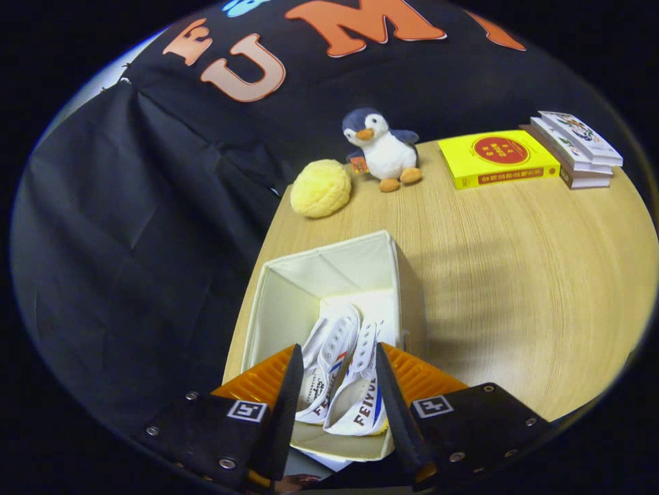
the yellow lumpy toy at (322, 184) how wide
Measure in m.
0.142 meters

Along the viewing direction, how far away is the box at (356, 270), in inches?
12.5 inches

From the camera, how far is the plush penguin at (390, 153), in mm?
436 millimeters

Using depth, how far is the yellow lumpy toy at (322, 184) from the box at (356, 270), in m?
0.280 meters

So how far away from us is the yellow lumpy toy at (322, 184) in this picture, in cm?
49.1 centimeters

